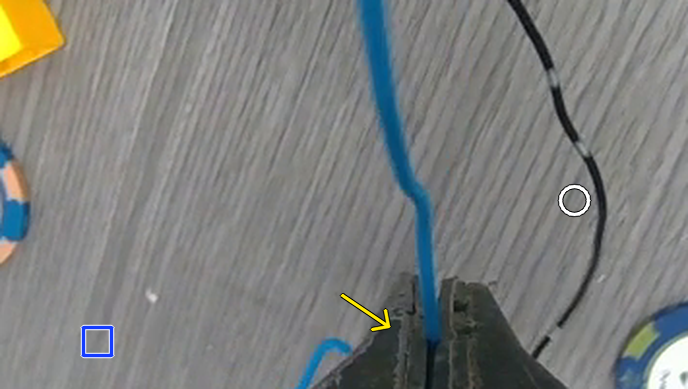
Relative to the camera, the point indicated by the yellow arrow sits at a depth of 11.6 cm.
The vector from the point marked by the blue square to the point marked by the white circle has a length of 12.3 cm.
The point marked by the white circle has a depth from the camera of 17.5 cm.
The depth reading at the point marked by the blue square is 21.8 cm.
